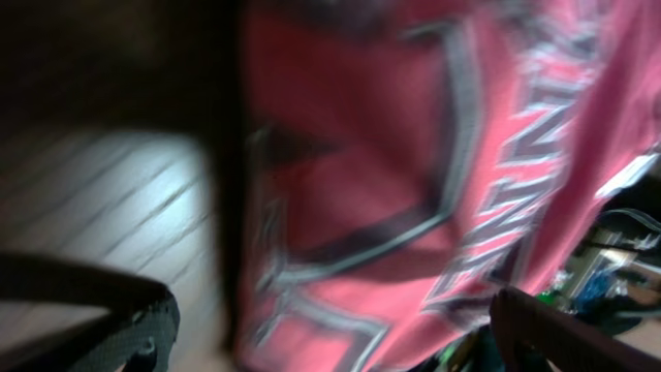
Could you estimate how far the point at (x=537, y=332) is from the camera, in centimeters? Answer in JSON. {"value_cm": 7.5}
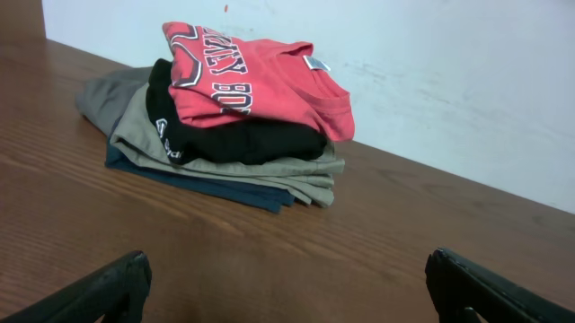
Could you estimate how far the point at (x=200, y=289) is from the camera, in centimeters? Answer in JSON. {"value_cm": 25.1}
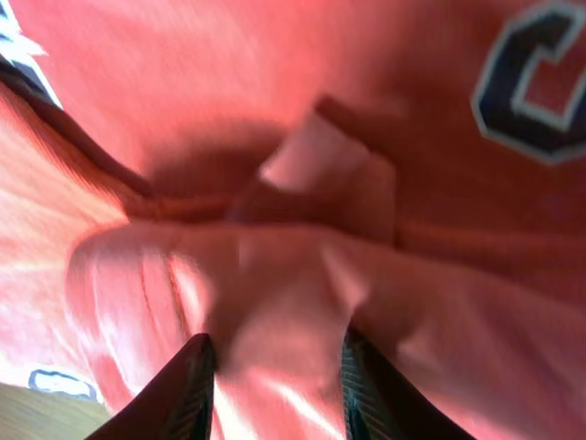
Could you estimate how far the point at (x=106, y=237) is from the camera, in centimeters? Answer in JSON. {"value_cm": 12.5}
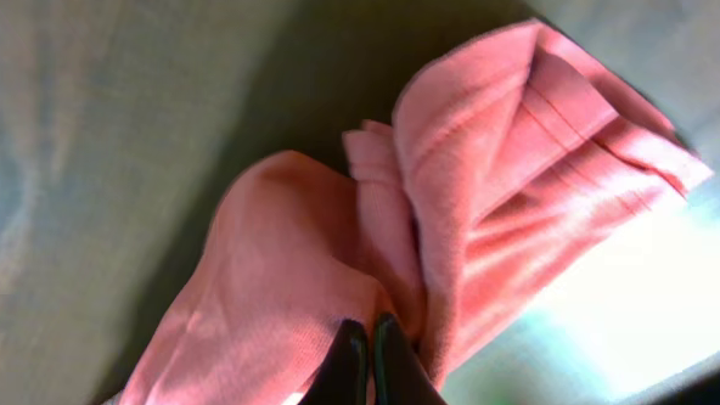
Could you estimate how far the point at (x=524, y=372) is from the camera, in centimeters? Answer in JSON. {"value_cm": 26.3}
